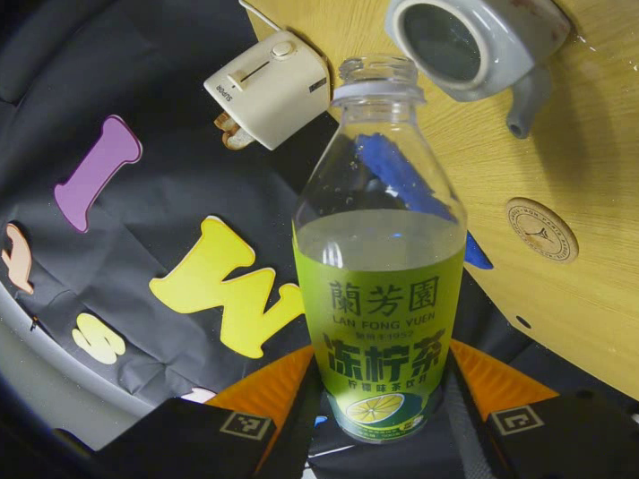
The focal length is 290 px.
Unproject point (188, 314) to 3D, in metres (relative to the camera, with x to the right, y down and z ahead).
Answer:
(-0.334, 0.211, 0.634)

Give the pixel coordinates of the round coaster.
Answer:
[541,217]

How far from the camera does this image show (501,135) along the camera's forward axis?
21.0 centimetres

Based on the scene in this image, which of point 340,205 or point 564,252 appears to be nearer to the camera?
point 340,205

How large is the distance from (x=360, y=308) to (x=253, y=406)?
5.8cm

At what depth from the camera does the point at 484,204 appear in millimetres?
349

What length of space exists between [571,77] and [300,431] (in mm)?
252

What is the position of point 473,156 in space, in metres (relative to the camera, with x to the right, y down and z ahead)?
(0.178, -0.112, 0.283)

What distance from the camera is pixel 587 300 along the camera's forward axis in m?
0.264

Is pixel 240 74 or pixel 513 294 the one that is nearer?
pixel 240 74

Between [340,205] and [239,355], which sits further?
[239,355]

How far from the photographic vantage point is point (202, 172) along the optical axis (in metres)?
0.528

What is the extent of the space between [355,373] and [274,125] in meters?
0.363

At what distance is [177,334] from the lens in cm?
65.3

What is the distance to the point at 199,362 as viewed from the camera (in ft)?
2.218

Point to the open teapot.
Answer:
(471, 32)

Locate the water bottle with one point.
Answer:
(380, 274)

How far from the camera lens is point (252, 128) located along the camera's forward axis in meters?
0.350

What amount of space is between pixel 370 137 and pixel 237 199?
508mm

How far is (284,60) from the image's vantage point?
282 millimetres
